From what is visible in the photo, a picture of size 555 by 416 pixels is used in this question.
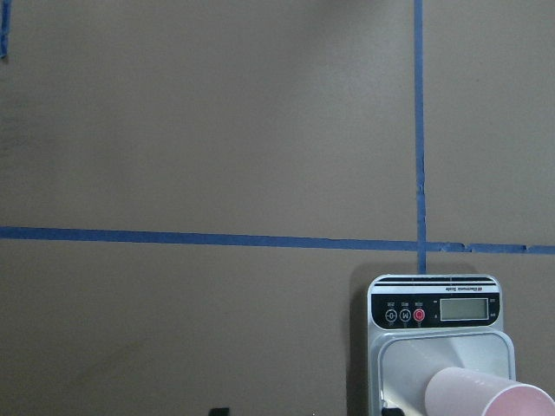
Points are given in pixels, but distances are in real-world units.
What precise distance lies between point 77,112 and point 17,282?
153 mm

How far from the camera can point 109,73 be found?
0.36 metres

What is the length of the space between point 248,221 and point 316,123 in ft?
0.39

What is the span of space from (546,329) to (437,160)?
22.4cm

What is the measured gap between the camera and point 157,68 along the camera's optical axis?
37.1cm

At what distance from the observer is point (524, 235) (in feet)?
1.46

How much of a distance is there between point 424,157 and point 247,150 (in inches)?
7.38

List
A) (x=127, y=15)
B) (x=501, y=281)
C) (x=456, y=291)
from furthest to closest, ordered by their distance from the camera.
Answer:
(x=501, y=281)
(x=456, y=291)
(x=127, y=15)

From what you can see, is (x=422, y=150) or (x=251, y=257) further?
(x=422, y=150)

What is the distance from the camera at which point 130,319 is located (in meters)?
0.35

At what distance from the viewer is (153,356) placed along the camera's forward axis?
1.157 ft

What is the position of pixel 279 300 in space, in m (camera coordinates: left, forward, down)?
(-0.002, 0.380, 0.085)

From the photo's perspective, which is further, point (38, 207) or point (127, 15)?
point (127, 15)

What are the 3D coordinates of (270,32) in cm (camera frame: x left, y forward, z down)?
(0.8, 39.7, -17.5)

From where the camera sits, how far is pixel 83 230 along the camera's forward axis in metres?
0.35

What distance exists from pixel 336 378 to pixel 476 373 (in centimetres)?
12.3

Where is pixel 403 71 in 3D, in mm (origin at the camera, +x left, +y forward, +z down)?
(-133, 426, -147)

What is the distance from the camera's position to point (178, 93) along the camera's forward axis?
1.226 ft

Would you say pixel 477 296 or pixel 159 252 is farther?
pixel 477 296

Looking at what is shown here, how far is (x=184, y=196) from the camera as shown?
0.37 m

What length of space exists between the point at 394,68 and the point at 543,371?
14.36 inches

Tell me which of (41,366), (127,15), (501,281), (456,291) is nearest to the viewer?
(41,366)

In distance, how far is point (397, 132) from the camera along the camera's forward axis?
16.53 inches
